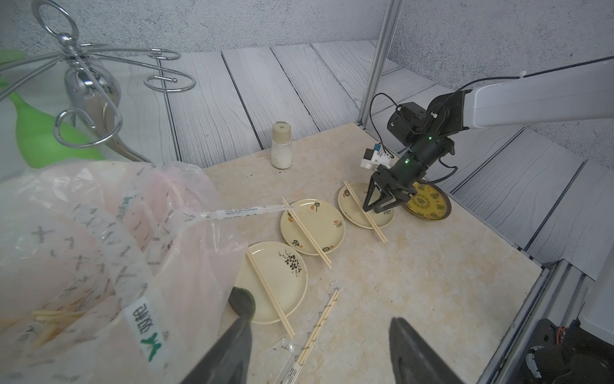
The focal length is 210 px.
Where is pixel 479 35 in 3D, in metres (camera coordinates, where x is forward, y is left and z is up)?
(0.526, -0.402, 0.388)

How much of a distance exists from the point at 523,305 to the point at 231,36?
81.9cm

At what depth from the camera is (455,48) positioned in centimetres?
57.2

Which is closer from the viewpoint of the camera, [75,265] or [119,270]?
[119,270]

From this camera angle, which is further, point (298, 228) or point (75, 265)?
point (298, 228)

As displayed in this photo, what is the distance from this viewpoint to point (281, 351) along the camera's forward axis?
34.5 centimetres

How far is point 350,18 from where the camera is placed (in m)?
0.594

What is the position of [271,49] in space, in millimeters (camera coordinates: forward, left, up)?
(525, 104, 354)

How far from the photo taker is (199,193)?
0.774 feet

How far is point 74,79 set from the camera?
0.246m

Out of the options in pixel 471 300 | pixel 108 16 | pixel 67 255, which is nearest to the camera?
pixel 67 255

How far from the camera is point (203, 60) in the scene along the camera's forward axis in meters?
0.455

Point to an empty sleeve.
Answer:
(246,212)

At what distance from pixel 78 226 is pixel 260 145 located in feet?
1.688

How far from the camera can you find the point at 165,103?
1.511ft

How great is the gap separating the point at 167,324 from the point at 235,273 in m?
0.117

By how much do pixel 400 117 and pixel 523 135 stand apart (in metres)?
0.349

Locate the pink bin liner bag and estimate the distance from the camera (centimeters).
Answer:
[99,233], 17.8 centimeters

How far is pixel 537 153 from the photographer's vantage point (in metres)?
0.517
